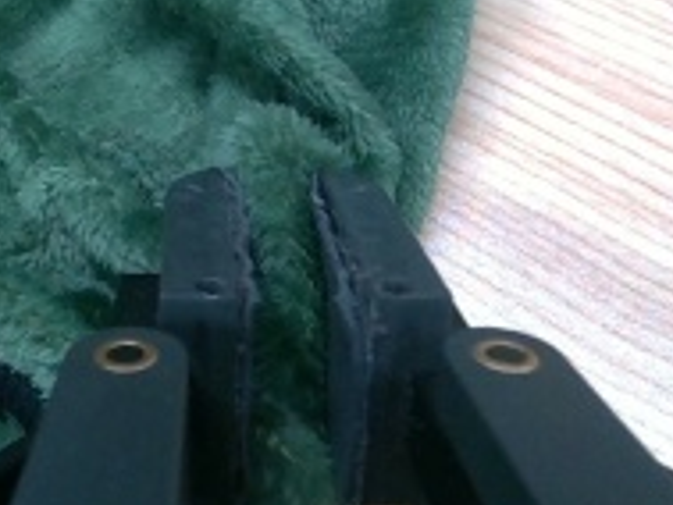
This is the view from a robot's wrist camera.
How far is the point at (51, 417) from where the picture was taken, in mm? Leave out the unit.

59

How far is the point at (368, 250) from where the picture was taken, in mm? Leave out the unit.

81

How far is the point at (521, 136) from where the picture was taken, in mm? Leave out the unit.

129

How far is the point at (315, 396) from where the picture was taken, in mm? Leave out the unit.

88

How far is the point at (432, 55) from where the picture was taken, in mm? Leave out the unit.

102

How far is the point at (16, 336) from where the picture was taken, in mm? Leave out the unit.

78

